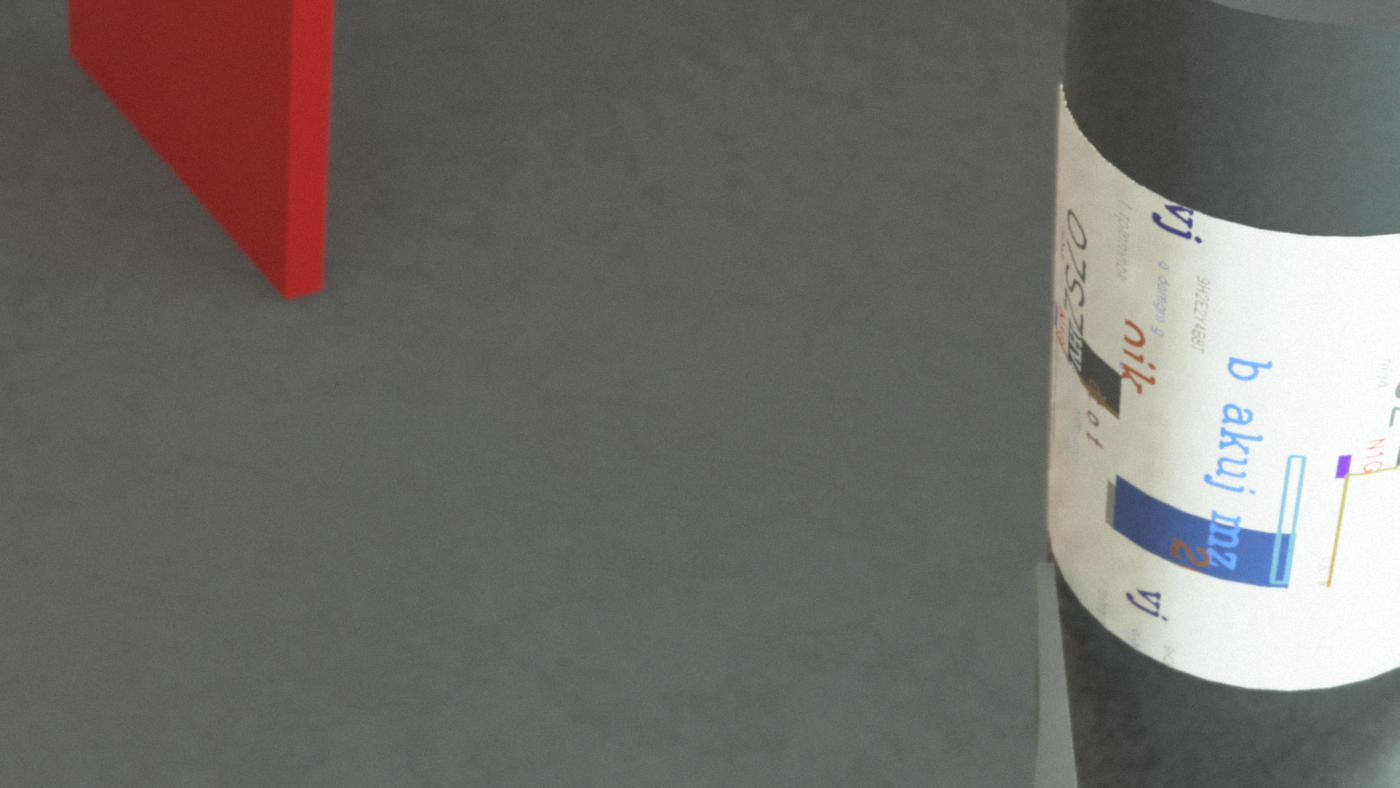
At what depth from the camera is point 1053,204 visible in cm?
228.8

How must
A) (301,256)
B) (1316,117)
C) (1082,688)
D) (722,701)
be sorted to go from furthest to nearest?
(301,256) → (722,701) → (1082,688) → (1316,117)

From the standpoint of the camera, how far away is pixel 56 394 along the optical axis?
1.809 metres

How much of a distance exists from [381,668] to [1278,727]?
4.102 feet

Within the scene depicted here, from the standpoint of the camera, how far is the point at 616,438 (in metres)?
1.869

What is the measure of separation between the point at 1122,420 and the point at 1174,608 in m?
0.045

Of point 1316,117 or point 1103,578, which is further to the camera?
point 1103,578

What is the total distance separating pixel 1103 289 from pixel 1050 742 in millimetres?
86

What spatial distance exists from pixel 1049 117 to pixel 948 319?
1.496ft

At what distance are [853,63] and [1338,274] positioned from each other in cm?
216.9

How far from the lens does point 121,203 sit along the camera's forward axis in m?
2.045

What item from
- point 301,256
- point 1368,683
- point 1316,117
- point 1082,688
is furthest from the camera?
point 301,256

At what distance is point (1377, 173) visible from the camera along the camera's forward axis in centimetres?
32.4

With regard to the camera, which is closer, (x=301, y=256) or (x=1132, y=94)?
(x=1132, y=94)

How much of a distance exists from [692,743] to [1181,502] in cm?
123.6

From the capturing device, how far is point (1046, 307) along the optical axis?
2129 millimetres

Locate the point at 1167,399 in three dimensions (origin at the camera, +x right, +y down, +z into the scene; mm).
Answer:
(82, 1, 373)

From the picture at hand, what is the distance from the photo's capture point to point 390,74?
2.307 metres

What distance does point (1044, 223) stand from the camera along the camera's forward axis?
7.397 feet

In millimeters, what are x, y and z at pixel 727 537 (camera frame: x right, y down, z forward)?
(23, 121, 1786)

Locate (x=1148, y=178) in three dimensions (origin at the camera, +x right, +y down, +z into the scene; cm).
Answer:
(7.3, -3.5, 34.5)

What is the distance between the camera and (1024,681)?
1.699m

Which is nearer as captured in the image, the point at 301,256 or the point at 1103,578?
the point at 1103,578
